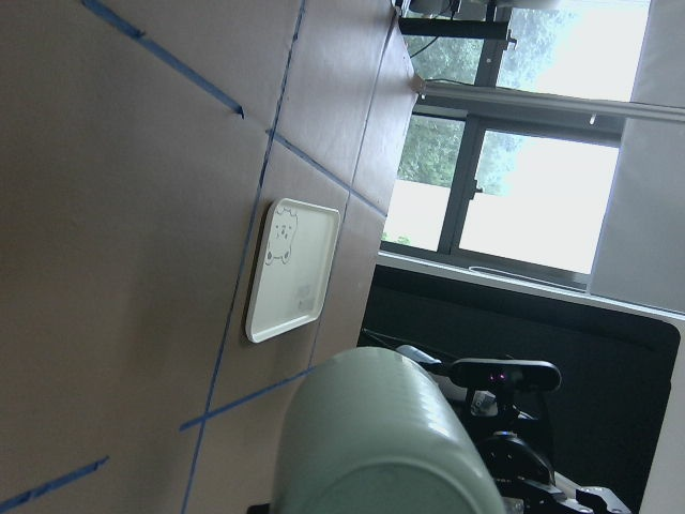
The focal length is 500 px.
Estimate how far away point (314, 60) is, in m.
0.75
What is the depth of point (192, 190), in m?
0.53
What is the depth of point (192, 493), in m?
0.68
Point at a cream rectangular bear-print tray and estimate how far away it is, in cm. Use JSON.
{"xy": [301, 230], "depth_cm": 84.5}
